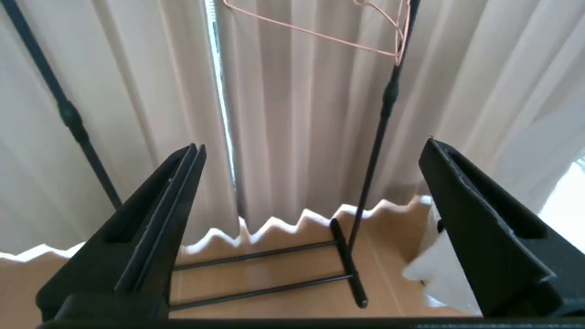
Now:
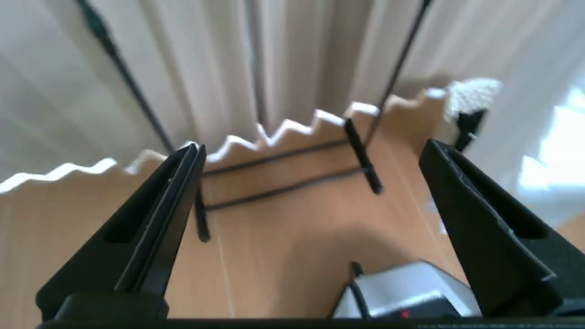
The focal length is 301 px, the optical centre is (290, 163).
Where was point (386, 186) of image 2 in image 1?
[370, 297]
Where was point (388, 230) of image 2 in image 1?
out of view
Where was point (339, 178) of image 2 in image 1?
[320, 283]
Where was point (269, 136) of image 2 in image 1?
[251, 232]
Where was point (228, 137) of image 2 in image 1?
[210, 230]
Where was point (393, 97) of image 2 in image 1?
[383, 201]
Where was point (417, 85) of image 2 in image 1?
[403, 190]
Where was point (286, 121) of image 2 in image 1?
[271, 218]
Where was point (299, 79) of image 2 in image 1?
[281, 178]
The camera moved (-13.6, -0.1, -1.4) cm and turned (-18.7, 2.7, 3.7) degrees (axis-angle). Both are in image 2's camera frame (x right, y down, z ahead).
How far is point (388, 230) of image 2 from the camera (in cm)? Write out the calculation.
Same point in image 1: out of view, so can't triangulate
Estimated depth ≈ 123.0 cm
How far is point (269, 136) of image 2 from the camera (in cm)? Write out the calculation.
Same point in image 1: (251, 232)
Lens distortion: small
Corrected for the turn = (251, 232) rotated by (18.7, -2.7, -3.7) degrees = (239, 135)
Shift in x = 239 - 269 = -30 px
Pixels from centre = 239 - 290 = -51 px
Depth = (focal length × move right - pixels from centre × move ahead) / shift = (301 × (-13.6) - (-51) × (-1.4)) / (-30) = (-4093.6 - 71.4) / (-30) = -4165 / (-30) = 138.8 cm
